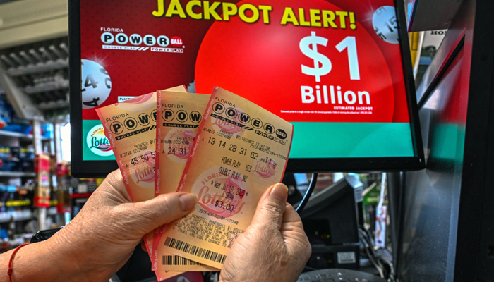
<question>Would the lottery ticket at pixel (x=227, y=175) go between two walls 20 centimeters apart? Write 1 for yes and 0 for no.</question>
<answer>1</answer>
